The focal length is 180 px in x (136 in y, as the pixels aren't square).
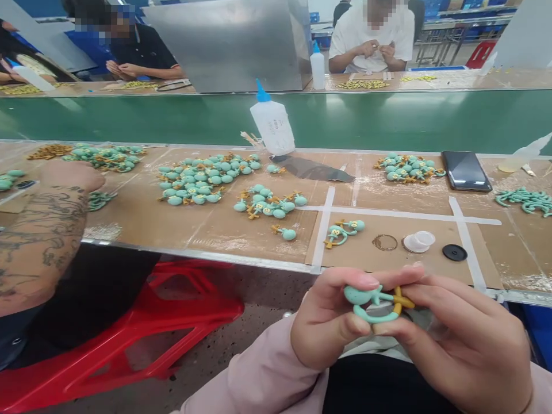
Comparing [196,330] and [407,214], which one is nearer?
[407,214]

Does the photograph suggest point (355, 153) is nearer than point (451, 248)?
No

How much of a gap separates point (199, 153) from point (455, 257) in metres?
0.72

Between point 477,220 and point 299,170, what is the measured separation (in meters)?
0.40

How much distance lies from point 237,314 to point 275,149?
3.250ft

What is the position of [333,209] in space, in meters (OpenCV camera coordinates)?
(0.115, 0.007, 0.355)

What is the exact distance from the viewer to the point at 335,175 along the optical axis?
0.42m

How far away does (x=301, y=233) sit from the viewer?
1.127ft

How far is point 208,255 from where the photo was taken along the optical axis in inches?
14.79

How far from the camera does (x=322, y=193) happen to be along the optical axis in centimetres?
39.4

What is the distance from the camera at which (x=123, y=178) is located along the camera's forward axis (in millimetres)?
631

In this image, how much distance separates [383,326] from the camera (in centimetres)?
10.6

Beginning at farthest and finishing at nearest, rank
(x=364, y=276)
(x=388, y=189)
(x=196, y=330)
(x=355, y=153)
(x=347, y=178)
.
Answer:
(x=196, y=330), (x=355, y=153), (x=347, y=178), (x=388, y=189), (x=364, y=276)

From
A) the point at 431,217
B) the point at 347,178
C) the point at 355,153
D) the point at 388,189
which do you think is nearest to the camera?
the point at 431,217

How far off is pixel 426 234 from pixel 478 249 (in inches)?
4.33

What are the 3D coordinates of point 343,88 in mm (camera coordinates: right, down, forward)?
(324, -772, 833)

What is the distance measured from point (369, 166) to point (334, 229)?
257 mm

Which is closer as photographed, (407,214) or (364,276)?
(364,276)

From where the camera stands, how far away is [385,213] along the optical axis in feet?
1.01

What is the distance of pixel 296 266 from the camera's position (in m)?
0.31

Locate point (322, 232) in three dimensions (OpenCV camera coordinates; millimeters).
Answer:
(84, 62, 330)

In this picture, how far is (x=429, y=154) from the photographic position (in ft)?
1.26

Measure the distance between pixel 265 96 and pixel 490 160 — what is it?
56.2 centimetres
